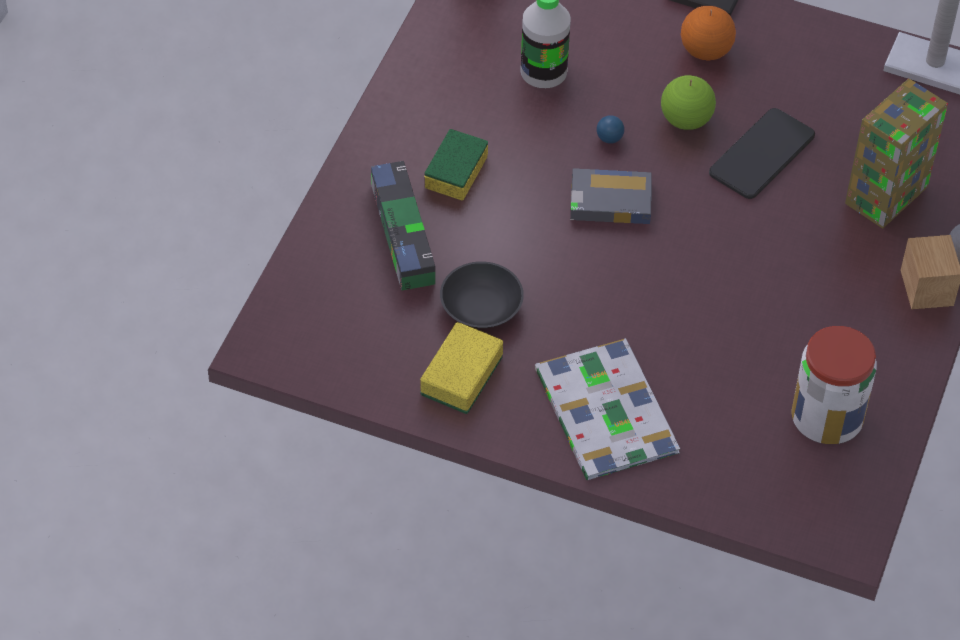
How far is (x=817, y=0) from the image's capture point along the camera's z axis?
4.74 metres

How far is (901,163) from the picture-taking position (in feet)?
10.43

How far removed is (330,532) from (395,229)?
3.028 feet

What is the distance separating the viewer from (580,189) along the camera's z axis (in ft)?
10.74

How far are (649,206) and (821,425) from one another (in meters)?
0.41

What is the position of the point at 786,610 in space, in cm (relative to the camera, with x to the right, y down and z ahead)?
(48.0, 45.5, 392.4)

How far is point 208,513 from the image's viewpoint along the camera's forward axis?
13.175 ft

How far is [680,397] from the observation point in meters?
3.10

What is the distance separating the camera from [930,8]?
4728 millimetres

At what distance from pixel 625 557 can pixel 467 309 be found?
36.53 inches

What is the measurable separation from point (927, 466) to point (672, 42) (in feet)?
3.28

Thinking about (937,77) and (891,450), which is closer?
(891,450)

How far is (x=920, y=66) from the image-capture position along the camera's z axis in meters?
3.43

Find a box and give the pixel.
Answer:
(403, 225)

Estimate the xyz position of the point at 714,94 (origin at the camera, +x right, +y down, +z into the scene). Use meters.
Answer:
(0.313, -0.301, 3.348)

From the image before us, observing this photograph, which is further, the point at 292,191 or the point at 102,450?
the point at 292,191

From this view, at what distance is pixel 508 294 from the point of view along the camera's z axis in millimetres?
3184

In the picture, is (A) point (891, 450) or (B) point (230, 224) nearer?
(A) point (891, 450)

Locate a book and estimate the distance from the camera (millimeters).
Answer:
(606, 409), 3076 millimeters
